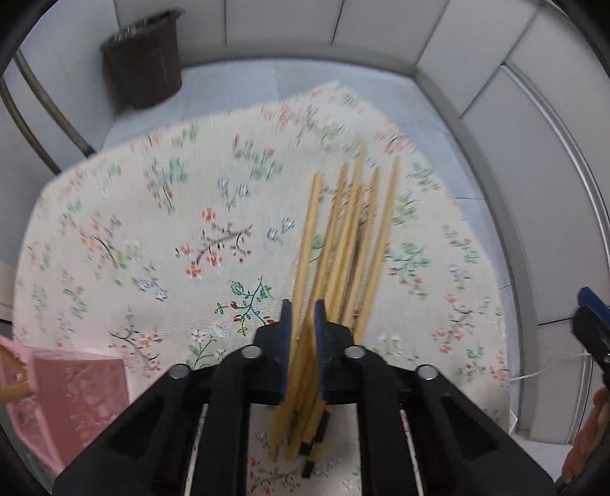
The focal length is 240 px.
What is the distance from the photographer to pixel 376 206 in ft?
0.637

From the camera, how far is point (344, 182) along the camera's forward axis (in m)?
0.196

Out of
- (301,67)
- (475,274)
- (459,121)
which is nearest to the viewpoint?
(475,274)

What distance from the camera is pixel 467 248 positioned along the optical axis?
200mm

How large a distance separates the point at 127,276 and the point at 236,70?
2.756 feet

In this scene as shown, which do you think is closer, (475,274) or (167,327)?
(167,327)

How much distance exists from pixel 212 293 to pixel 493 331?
0.271 m

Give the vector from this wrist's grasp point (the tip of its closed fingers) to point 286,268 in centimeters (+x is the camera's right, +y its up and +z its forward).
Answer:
(-1.3, 2.1, 3.8)

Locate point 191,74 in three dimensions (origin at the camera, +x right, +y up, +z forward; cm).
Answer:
(-42.2, 64.5, 61.3)

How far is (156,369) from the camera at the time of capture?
130 millimetres

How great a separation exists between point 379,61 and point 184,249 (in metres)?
1.076

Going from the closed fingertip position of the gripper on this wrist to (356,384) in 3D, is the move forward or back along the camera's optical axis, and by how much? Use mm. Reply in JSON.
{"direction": "back", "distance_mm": 62}

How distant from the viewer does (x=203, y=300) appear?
151mm

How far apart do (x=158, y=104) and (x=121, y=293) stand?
73.5cm

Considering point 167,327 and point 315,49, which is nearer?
point 167,327

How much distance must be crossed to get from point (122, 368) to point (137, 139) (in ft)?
0.708

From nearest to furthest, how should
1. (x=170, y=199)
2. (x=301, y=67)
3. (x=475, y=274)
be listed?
(x=170, y=199)
(x=475, y=274)
(x=301, y=67)

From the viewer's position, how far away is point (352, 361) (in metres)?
0.073

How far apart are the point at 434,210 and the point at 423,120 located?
0.717 m

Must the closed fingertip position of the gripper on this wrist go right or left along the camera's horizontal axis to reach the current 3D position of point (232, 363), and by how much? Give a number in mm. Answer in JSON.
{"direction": "left", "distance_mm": 24}

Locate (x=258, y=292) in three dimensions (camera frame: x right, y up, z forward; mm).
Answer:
(-32, -30, 160)

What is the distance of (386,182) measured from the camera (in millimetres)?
205

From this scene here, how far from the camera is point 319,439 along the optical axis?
0.433 ft

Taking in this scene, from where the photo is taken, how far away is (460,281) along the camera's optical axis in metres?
0.184

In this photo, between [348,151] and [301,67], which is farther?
[301,67]

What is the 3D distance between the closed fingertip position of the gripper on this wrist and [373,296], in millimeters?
64

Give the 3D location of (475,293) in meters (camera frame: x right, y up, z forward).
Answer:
(0.168, -0.044, 0.185)
